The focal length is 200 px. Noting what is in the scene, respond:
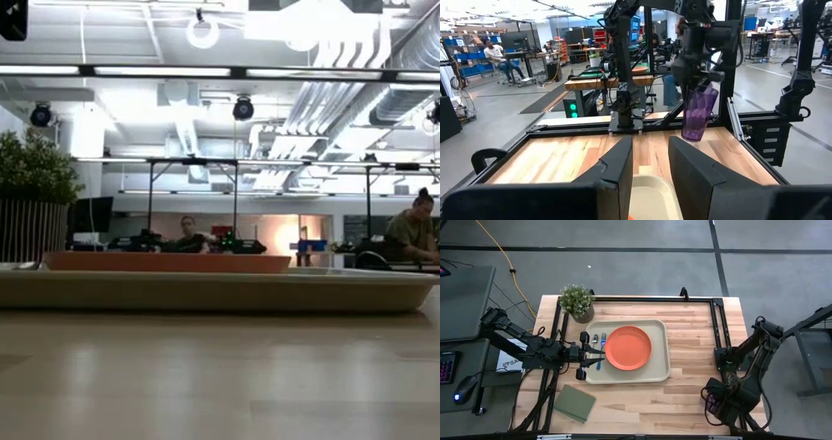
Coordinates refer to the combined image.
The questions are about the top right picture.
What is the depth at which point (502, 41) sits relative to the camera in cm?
488.1

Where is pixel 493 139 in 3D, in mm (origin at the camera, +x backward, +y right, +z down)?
(-2525, -1847, 360)

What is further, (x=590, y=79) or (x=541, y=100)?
(x=541, y=100)

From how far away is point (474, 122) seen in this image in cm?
309.9

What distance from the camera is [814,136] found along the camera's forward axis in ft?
7.063

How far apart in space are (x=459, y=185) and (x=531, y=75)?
3.929 metres

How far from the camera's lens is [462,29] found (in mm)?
4621

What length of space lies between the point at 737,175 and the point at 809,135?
2.851m

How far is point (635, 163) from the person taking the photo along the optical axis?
55.2 cm

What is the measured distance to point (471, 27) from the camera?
186.46 inches

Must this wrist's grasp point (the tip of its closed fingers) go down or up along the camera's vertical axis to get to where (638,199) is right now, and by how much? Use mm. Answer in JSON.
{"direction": "down", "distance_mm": 171}

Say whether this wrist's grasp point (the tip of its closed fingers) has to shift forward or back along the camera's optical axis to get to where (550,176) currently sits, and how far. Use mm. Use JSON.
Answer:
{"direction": "forward", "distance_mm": 414}

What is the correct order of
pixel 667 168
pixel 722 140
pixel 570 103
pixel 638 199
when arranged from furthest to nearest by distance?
pixel 570 103 > pixel 722 140 > pixel 667 168 > pixel 638 199

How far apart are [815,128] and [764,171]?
2.568 m

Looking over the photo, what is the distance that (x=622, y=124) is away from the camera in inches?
28.80

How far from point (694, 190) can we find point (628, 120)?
65.5cm

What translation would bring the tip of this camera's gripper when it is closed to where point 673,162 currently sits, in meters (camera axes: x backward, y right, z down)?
(0.017, 0.007, 0.005)

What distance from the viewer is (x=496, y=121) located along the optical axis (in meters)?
3.097

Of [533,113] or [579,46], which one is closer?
[533,113]

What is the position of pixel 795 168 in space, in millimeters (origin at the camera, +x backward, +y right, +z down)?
(-1710, 1378, 495)

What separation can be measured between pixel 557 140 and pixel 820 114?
11.122 feet

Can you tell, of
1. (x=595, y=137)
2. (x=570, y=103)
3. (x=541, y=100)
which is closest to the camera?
(x=595, y=137)

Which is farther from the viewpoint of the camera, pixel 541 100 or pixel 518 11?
pixel 518 11

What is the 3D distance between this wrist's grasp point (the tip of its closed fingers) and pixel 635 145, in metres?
0.544

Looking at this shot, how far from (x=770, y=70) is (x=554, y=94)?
16.791 feet

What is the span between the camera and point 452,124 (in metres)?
2.734

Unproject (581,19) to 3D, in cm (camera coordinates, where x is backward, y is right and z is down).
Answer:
(-498.7, -141.8, -232.5)
